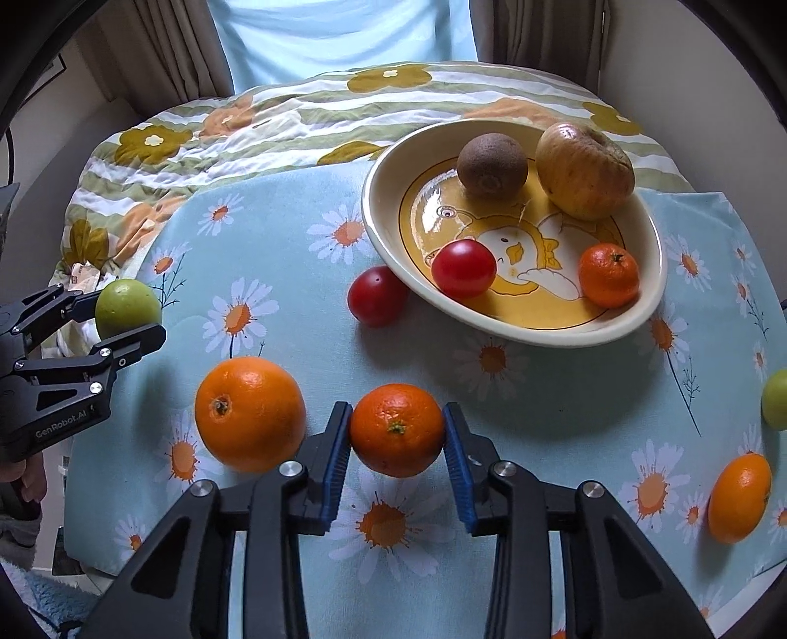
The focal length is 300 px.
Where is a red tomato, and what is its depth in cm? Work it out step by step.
Location: (378, 294)
Edge pixels: (357, 278), (396, 317)
Span in pixels = √((396 - 357)² + (317 - 278)²) = 55 px
Actual span ≈ 2.9 cm
Depth = focal length · actual span / span in pixels = 300 · 2.9 / 55 = 15.8 cm
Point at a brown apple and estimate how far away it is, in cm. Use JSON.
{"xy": [586, 174], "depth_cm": 13.1}
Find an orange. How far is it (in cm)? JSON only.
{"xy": [250, 411], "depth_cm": 11.4}
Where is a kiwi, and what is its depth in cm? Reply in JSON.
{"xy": [493, 162], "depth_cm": 16.2}
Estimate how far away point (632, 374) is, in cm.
13.7
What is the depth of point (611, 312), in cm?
13.9
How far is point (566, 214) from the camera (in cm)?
18.0
